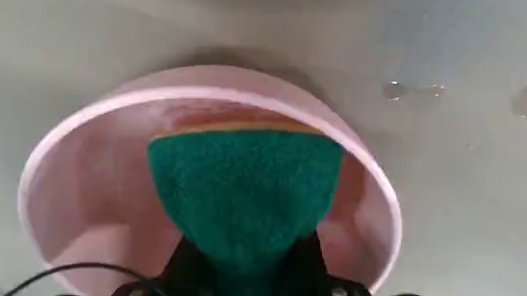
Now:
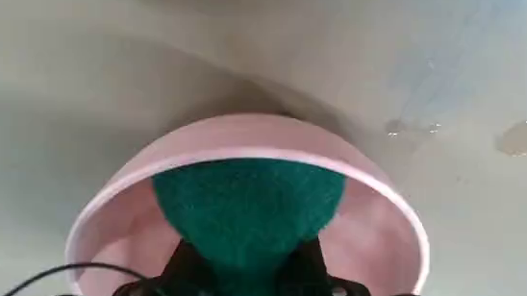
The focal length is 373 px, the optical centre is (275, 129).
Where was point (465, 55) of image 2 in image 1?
[463, 2]
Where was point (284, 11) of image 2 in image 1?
out of view
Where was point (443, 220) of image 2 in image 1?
[458, 196]
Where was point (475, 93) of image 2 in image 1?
[480, 47]
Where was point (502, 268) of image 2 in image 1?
out of view
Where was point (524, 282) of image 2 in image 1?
out of view
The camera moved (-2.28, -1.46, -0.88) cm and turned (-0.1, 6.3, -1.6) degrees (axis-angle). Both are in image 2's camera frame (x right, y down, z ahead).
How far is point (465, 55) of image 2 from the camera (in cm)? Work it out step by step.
In image 1: (463, 2)
Lens distortion: small
With the camera's turn undone = (463, 2) rotated by (0.1, -6.3, 1.6) degrees = (417, 12)
Parallax in x = 417 - 465 = -48 px
Pixels from centre = 417 - 275 = 142 px
Depth = (focal length × move right - pixels from centre × move ahead) / parallax = (373 × (-2.28) - 142 × (-0.88)) / (-48) = (-850.44 - (-124.96)) / (-48) = -725.48 / (-48) = 15.1 cm
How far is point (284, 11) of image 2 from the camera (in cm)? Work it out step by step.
In image 1: out of view, so can't triangulate
Depth by eye ≈ 13.8 cm
